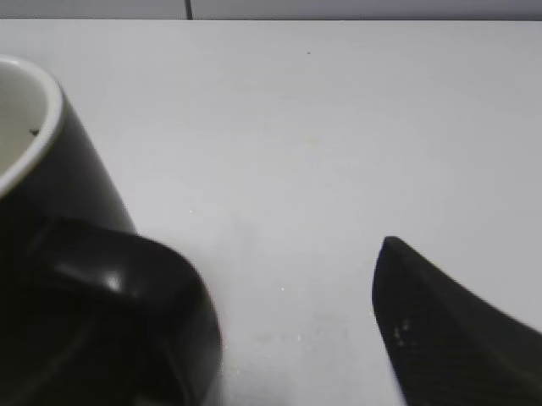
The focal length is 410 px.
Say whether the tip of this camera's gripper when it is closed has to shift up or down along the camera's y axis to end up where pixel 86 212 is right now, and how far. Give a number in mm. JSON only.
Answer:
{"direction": "up", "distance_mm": 20}

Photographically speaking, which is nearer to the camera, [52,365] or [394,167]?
[52,365]

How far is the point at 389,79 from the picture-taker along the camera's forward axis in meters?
0.255

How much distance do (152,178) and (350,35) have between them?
0.183 m

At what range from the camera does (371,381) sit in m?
0.129

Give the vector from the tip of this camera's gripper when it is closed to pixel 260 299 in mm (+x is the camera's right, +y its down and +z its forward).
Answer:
(-3, 15, 28)

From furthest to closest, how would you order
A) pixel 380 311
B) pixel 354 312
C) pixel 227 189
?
pixel 227 189, pixel 354 312, pixel 380 311

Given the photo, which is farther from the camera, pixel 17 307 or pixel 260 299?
pixel 260 299

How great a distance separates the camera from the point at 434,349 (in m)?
0.088

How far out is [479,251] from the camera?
16.3cm

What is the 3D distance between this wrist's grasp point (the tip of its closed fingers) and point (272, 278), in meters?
0.036

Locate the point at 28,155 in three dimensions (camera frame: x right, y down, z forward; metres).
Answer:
(-0.042, -0.006, 0.073)

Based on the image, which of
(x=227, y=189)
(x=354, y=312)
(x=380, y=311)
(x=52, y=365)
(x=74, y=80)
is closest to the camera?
(x=52, y=365)

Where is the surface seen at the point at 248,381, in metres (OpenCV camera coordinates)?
(-0.007, 0.060, 0.130)

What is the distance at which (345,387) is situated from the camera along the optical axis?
128 millimetres

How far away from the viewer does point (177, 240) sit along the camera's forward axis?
16.9 cm

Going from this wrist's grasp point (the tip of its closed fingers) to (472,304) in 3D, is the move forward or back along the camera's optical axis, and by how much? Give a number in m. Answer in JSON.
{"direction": "back", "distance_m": 0.035}

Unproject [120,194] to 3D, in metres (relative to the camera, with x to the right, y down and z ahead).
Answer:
(-0.069, 0.003, 0.189)

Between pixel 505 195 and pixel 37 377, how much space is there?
0.185 metres

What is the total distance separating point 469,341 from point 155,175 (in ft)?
0.513

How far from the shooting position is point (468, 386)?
2.91 inches

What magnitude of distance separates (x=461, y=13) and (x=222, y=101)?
0.203 meters

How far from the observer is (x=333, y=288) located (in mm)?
152

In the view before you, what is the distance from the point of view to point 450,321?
81 millimetres

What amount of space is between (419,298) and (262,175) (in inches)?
4.45

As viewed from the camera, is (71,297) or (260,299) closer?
(71,297)

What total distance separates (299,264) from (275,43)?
0.608 ft
